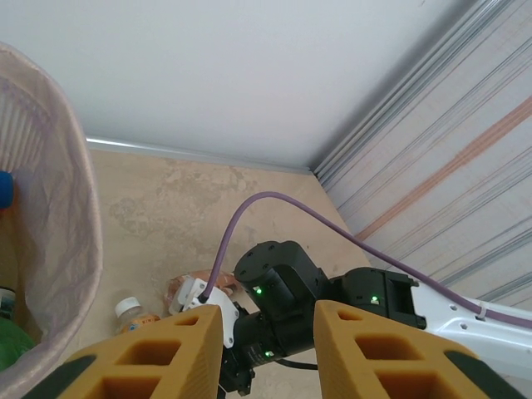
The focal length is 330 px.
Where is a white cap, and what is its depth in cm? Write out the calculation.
Position in the image: (130, 302)
Edges: (115, 311), (136, 300)
Apparent size = √((136 − 115)² + (311 − 300)²) = 24 px
True size ≈ 3.1 cm
Distance from the camera = focal length × true size / apparent size = 330 × 3.1 / 24 = 42.6 cm
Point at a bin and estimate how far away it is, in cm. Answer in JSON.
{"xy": [43, 143], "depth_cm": 23.0}
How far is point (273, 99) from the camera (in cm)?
83.5
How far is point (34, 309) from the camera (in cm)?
19.5
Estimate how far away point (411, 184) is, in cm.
89.4
